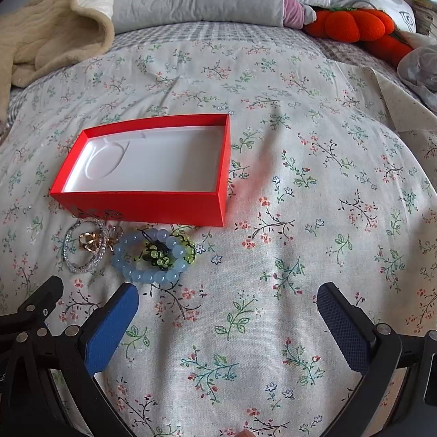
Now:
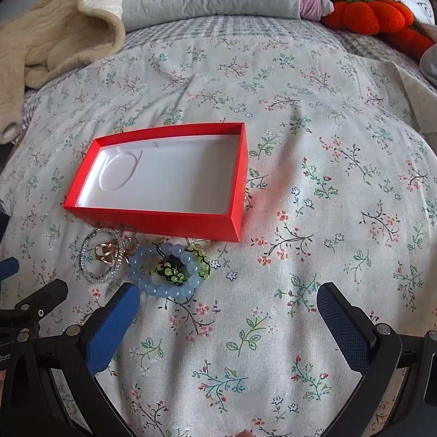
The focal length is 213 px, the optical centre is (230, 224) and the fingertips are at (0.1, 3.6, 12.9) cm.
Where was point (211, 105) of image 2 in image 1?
[195, 103]
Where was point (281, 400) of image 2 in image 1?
[274, 386]
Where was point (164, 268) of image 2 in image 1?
[150, 251]
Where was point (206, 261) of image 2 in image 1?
[192, 245]
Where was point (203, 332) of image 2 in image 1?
[190, 317]
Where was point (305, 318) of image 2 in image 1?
[291, 300]
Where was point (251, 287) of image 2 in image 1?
[236, 270]
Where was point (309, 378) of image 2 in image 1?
[301, 362]
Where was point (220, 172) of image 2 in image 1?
[205, 158]
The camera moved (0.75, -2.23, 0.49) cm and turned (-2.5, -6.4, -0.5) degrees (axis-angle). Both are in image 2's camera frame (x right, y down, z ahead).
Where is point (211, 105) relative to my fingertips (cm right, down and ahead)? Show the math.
Same point in image 1: (195, 103)
Lens distortion: too large to triangulate
Estimated depth: about 26.5 cm
Right of the camera: about -2.6 cm
Down from the camera: about -16.8 cm
Offset = (right, down, depth) - fingertips = (-2.6, -16.8, 26.5) - (0.1, 3.6, 12.9) = (-2.7, -20.4, 13.6) cm
Between the fingers? no
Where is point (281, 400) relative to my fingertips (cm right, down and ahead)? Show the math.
Same point in image 1: (274, 386)
Lens distortion: too large to triangulate
Estimated depth: about 13.5 cm
Right of the camera: about 4.4 cm
Down from the camera: about 15.4 cm
Offset = (right, down, depth) - fingertips = (4.4, 15.4, 13.5) - (0.1, 3.6, 12.9) = (4.3, 11.8, 0.6) cm
Between the fingers? no
